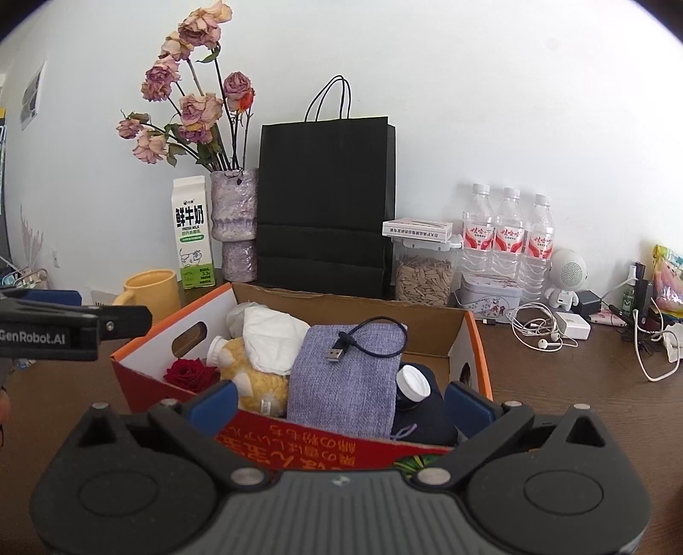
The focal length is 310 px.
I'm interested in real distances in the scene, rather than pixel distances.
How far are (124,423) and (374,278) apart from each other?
19.81 inches

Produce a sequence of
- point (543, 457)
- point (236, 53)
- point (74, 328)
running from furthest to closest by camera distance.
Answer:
point (236, 53)
point (74, 328)
point (543, 457)

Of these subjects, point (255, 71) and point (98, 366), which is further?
point (255, 71)

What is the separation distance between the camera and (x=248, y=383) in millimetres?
256

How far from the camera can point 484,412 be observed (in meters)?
0.092

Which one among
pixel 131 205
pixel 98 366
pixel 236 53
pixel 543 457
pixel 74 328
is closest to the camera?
pixel 543 457

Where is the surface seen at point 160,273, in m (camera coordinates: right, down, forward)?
(-0.312, -0.060, 0.481)

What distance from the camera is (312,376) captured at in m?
0.258

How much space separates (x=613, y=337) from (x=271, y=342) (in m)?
0.591

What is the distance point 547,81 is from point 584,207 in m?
0.270

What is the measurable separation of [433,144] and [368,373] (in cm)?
49.3

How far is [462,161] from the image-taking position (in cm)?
53.3

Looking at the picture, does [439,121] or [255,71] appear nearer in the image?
[439,121]

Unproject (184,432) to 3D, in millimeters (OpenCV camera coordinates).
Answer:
(-39, 31, 68)

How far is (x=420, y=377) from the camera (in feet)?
0.798

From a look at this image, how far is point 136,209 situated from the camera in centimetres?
81.2

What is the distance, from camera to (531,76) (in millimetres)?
414

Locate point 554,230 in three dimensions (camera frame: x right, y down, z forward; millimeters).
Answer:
(396, -145, 484)

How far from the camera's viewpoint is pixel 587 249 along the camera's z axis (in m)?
0.506

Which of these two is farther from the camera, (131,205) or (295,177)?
(131,205)

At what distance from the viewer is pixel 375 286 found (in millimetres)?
556

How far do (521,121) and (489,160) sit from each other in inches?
4.44

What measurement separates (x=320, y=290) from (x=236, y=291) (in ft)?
0.633
